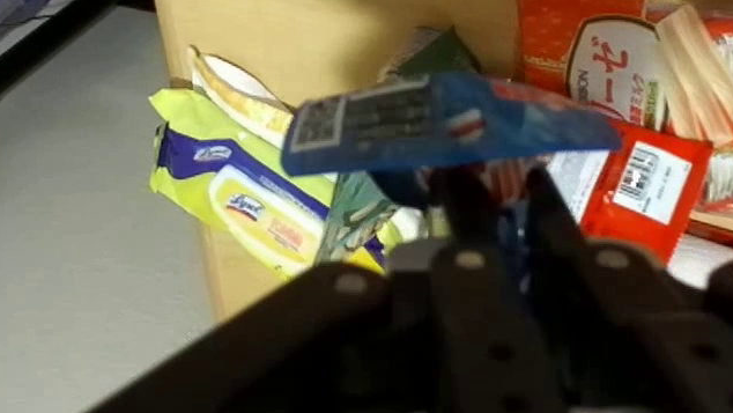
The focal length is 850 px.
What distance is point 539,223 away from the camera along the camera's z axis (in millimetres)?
152

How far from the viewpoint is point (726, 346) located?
4.05 inches

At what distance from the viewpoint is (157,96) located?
23.87 inches

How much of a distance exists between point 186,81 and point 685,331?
1.894 feet

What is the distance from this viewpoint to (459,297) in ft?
0.38

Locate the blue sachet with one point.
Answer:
(427,125)

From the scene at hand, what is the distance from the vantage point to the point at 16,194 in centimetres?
108.8

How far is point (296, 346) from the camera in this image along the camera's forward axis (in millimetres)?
107

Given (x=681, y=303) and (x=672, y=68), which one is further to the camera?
(x=672, y=68)

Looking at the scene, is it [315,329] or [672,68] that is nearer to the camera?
[315,329]

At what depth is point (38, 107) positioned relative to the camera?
48.84 inches

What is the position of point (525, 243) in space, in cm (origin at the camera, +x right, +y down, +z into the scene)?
(3.0, 0.7, 16.0)

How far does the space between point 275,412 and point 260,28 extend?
50.7cm

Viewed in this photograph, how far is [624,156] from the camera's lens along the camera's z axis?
1.568ft

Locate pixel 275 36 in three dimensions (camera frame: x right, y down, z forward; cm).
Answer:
(-6.4, -11.9, 58.4)

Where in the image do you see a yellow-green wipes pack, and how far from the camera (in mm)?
(265, 206), 640 mm

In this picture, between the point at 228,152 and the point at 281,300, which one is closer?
the point at 281,300

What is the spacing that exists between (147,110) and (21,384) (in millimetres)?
484

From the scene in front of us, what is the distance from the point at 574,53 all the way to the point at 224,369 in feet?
1.35
